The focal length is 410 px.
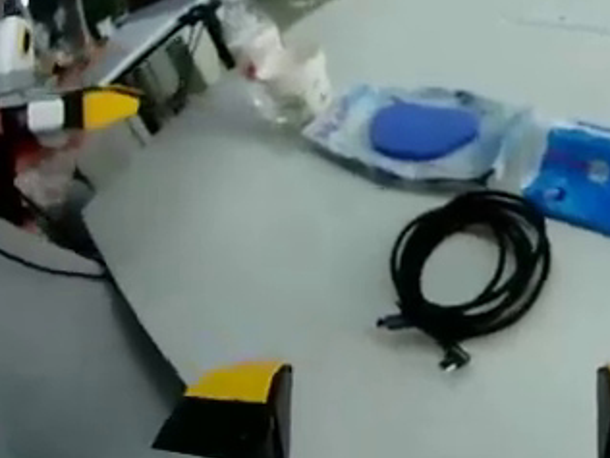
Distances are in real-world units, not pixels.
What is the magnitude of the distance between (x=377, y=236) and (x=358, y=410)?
13.5 cm

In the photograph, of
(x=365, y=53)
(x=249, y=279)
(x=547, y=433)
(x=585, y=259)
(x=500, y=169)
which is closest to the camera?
(x=547, y=433)

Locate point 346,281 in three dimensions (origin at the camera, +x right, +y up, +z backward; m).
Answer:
(0.030, -0.038, -0.300)

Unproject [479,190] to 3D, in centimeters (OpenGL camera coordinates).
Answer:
(12.6, 2.7, -27.6)

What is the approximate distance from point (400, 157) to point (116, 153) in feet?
4.865

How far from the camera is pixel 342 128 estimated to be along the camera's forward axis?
15.98 inches

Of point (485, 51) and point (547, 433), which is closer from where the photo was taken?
point (547, 433)

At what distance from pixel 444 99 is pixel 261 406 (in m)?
0.366

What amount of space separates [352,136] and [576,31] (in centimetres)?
31.8

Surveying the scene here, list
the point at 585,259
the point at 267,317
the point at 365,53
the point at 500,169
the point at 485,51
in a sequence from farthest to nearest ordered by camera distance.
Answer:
1. the point at 365,53
2. the point at 485,51
3. the point at 267,317
4. the point at 500,169
5. the point at 585,259

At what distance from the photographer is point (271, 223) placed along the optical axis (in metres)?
0.376

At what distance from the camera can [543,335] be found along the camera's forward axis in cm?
20.6

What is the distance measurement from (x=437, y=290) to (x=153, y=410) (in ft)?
0.833

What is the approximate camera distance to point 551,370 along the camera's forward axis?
0.192m

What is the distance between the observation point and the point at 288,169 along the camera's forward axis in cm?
41.9

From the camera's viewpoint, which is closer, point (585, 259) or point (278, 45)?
point (585, 259)

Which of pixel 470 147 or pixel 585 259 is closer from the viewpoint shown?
pixel 585 259

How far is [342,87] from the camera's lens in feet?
1.610

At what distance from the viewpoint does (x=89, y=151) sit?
1.624 m

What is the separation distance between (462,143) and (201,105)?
0.469m

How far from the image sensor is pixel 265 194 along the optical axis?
0.409 m

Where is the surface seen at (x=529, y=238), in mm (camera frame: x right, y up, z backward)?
(150, -10, -246)

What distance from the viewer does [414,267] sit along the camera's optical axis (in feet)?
0.886
